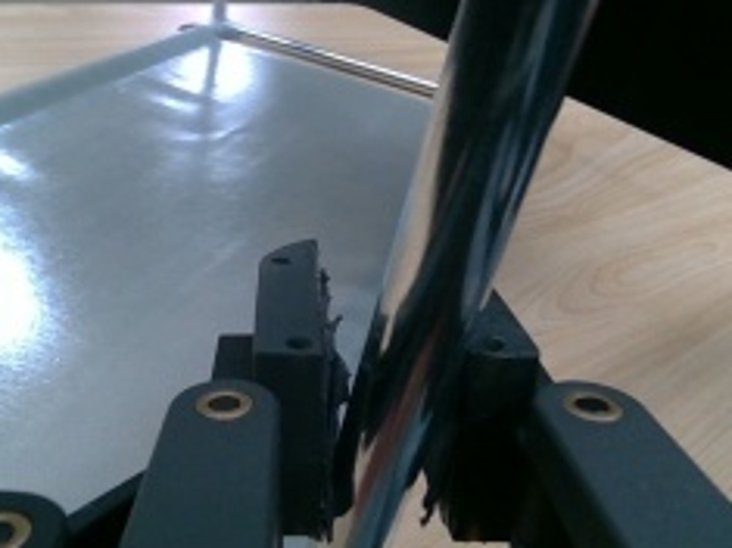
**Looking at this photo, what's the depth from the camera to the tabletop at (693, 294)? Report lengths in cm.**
35.6 cm or so.

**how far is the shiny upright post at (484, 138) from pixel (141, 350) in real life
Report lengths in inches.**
It comes to 7.3 in.

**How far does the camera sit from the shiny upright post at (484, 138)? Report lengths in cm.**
About 7.1 cm.

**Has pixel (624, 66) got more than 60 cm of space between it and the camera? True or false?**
True

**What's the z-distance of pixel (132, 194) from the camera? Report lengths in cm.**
It's roughly 31.3 cm from the lens.

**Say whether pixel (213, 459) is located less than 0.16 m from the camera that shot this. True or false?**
True

